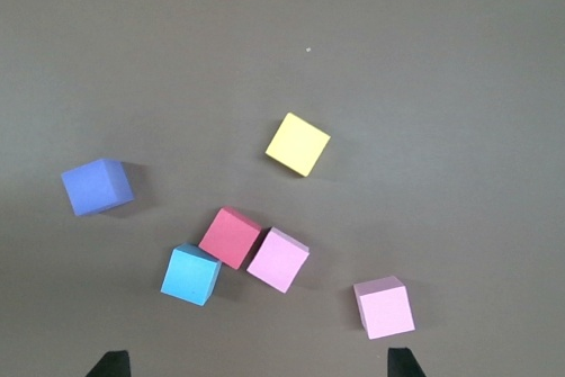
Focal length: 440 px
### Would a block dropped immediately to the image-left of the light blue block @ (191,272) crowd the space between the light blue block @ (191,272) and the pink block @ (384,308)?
No.

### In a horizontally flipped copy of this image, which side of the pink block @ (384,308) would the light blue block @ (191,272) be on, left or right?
Right.

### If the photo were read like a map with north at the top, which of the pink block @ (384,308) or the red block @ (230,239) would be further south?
The pink block.

